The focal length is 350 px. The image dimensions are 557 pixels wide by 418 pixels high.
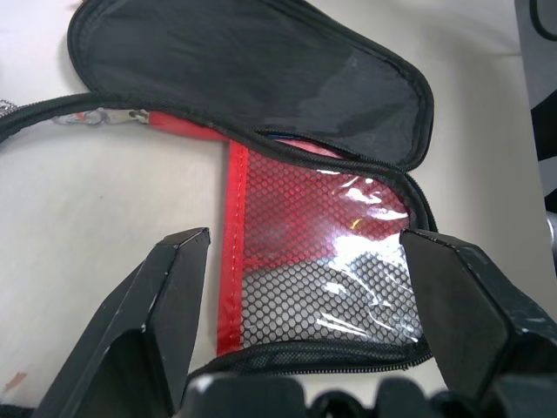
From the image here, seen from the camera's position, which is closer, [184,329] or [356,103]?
[184,329]

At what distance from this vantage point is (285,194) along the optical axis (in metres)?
0.186

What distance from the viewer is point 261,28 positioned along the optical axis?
0.854 ft

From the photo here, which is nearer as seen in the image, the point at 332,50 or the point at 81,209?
the point at 81,209

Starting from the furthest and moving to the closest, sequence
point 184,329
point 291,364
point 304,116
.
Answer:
point 304,116, point 291,364, point 184,329

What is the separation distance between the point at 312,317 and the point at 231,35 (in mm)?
204

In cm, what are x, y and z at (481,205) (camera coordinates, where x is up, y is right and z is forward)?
(0.4, 13.2, 22.2)

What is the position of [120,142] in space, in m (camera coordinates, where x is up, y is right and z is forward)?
(0.037, -0.086, 0.186)

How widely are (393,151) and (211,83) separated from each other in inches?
4.95

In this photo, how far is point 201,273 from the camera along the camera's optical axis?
0.095 metres

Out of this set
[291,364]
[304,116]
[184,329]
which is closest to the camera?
[184,329]

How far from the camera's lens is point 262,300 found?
0.158m

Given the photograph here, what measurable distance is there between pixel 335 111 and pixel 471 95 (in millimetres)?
126

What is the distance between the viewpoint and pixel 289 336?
0.155 m

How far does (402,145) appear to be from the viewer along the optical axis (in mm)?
225

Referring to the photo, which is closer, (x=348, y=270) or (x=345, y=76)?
(x=348, y=270)

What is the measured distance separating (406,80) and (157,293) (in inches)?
10.15

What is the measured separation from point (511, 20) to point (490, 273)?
38.1 centimetres

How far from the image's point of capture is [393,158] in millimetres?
217

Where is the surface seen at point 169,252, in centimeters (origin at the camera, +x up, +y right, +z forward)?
(-0.9, -2.4, 7.6)

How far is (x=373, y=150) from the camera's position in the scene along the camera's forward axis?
215 millimetres

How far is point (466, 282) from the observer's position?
0.070m
